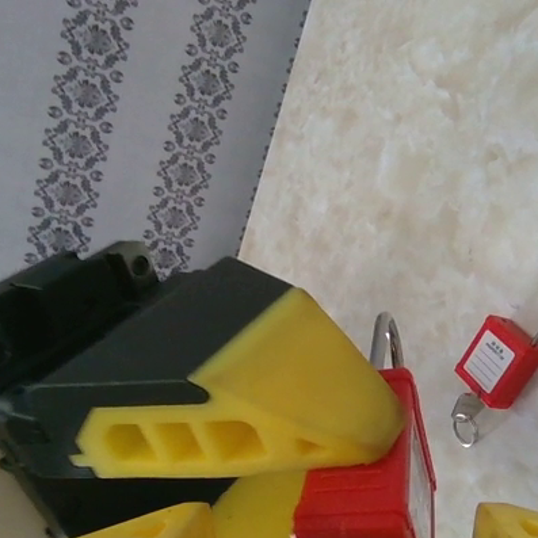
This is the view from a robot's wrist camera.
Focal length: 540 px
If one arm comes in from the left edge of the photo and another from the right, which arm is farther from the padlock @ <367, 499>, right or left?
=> left
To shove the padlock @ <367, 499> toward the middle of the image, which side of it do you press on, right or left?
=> right
